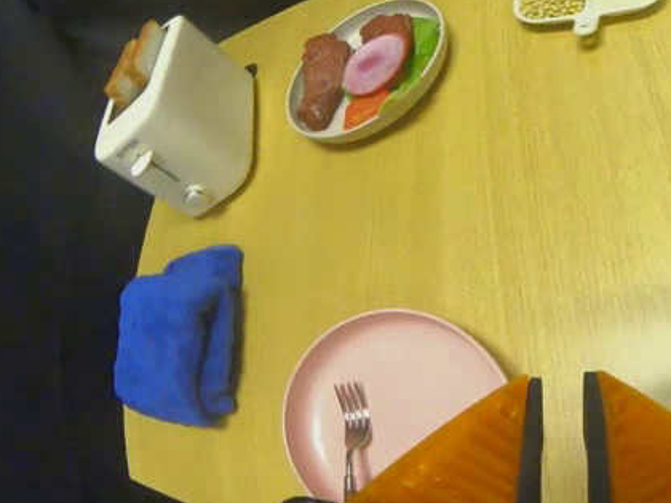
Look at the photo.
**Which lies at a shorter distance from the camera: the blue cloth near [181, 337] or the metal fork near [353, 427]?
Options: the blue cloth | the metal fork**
the metal fork

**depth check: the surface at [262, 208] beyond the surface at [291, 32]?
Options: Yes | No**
No

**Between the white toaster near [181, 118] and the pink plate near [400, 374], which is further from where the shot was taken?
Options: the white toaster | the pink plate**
the white toaster

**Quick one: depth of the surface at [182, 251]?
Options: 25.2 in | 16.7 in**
25.2 in

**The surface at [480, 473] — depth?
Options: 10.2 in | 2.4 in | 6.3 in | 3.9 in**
3.9 in

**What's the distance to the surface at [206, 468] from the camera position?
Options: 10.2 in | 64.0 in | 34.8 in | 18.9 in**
18.9 in

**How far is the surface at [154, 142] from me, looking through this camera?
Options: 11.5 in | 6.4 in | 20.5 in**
20.5 in

